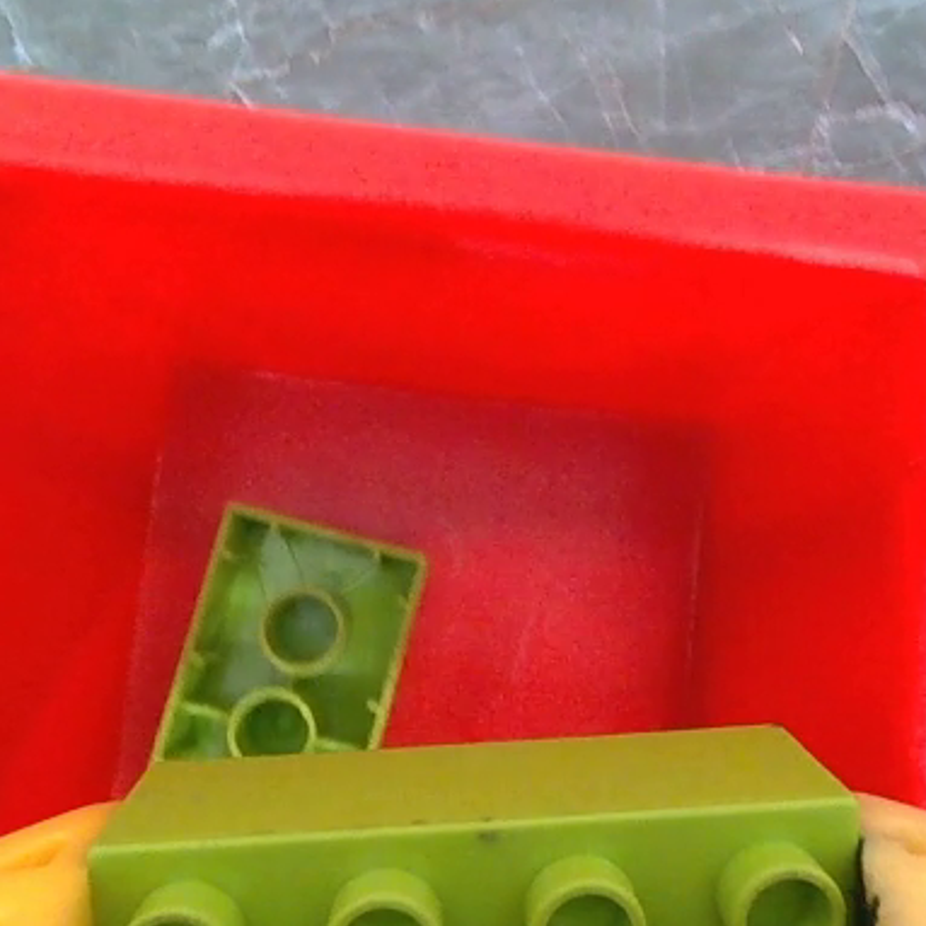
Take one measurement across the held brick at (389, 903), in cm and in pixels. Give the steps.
True size ~ 6.3 cm
Edges: (93, 903), (866, 903)
Size in the image = 866 - 93 = 773 px
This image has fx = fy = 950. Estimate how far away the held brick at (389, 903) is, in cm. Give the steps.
Distance from the camera = focal length * true size / size in the image = 950 * 6.3 / 773 = 7.7 cm
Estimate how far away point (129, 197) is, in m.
0.098
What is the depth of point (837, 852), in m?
0.078
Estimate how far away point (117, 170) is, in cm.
9.4
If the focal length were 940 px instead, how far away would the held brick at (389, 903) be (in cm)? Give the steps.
Distance from the camera = focal length * true size / size in the image = 940 * 6.3 / 773 = 7.7 cm
